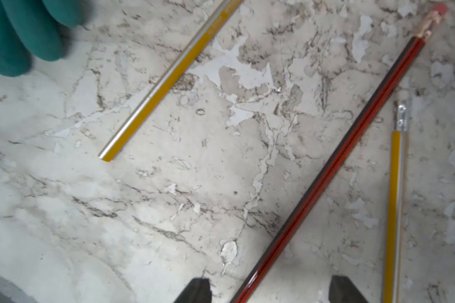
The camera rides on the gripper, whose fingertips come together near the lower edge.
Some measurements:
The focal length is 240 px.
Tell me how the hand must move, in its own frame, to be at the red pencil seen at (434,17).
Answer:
right: 83 mm, then up: 91 mm, then forward: 74 mm
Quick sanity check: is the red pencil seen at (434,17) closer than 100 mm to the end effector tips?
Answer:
nope
